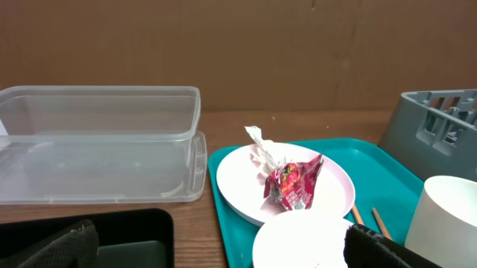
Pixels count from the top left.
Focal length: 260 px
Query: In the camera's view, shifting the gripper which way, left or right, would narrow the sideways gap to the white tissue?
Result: right
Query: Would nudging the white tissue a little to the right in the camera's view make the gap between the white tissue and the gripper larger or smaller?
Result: larger
